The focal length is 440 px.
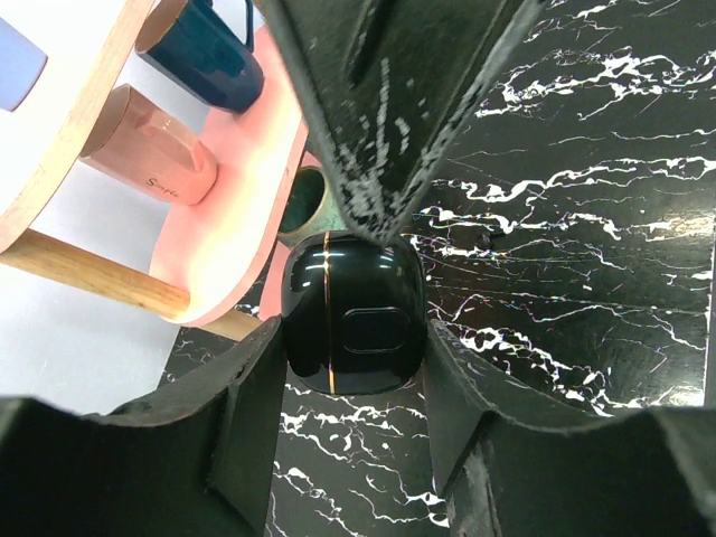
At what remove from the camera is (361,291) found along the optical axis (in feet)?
0.406

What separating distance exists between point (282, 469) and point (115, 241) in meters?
0.414

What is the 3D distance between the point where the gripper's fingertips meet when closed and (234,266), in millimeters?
266

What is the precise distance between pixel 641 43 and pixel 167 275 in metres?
0.561

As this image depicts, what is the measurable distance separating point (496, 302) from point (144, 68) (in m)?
0.619

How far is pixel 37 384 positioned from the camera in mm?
579

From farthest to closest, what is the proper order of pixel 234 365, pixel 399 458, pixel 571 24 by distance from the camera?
pixel 571 24, pixel 399 458, pixel 234 365

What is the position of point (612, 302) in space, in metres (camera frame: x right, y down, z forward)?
(0.226, 0.027, 0.386)

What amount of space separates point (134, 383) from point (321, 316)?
0.683 m

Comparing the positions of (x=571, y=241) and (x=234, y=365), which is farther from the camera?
(x=571, y=241)

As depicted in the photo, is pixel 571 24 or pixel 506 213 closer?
pixel 506 213

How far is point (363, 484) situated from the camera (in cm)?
45.3

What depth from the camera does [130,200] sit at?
2.182 feet

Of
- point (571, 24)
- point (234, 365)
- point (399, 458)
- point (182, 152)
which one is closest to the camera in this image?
point (234, 365)

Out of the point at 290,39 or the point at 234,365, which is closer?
the point at 290,39

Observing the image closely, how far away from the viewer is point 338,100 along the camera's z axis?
3.26 inches

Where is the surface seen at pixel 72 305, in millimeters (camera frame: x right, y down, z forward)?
(-405, 47, 608)

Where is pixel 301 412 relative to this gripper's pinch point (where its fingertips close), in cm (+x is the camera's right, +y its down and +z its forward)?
(-6.9, 15.1, 38.4)

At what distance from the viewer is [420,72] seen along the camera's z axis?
0.261 feet

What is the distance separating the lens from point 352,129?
0.281 ft

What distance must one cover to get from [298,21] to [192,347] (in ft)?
2.290

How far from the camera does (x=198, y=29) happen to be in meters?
0.407

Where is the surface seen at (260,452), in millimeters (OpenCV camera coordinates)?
(-23, 42, 101)

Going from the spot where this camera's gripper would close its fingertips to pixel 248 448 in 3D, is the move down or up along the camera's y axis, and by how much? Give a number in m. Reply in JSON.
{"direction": "down", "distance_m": 0.017}

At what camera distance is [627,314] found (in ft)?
1.236

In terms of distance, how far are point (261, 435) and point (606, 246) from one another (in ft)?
1.323

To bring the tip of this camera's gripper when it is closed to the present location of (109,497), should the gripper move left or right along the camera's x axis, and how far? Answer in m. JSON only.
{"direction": "left", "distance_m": 0.025}
